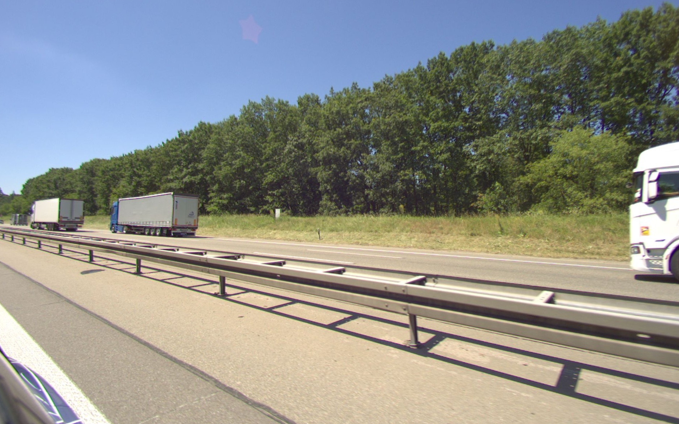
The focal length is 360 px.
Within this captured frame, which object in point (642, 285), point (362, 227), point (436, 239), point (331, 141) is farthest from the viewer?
point (331, 141)

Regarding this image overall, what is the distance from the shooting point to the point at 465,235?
24.5 meters

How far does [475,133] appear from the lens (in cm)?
4023

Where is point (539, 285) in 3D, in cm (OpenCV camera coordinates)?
(497, 177, 914)

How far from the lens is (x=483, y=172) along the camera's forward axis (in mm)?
36052

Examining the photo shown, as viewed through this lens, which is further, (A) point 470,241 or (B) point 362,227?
(B) point 362,227

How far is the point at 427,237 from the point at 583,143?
13512 mm

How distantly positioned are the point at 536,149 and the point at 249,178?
4601cm

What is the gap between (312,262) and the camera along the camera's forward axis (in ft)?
44.6

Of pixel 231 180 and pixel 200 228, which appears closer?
pixel 200 228

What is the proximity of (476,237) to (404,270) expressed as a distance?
1422 cm

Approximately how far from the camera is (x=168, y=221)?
3302cm

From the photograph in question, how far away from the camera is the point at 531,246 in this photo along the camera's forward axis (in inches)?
837

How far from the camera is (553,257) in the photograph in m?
19.2

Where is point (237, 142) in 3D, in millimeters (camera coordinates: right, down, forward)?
(-18017, -11959, 63673)

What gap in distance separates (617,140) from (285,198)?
44.4 m

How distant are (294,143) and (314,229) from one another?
2288 cm

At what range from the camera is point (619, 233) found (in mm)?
19695

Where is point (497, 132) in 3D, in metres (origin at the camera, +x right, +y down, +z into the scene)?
(17.29, -8.44, 40.11)

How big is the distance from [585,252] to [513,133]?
17.1 metres

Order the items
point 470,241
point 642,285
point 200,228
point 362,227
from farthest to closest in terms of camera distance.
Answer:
point 200,228 → point 362,227 → point 470,241 → point 642,285

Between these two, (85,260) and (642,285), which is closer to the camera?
(642,285)

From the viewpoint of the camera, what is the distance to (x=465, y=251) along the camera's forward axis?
885 inches
